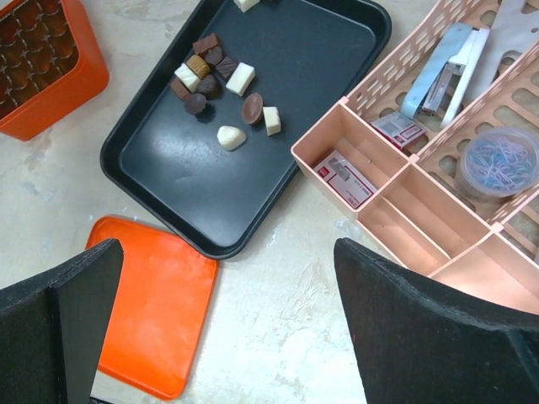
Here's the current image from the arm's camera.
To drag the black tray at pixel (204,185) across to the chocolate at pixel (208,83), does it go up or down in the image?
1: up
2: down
1
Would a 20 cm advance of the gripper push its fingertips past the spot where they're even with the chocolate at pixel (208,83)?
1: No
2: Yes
1
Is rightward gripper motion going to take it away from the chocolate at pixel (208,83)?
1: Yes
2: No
1
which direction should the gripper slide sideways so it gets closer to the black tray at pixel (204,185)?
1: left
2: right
1
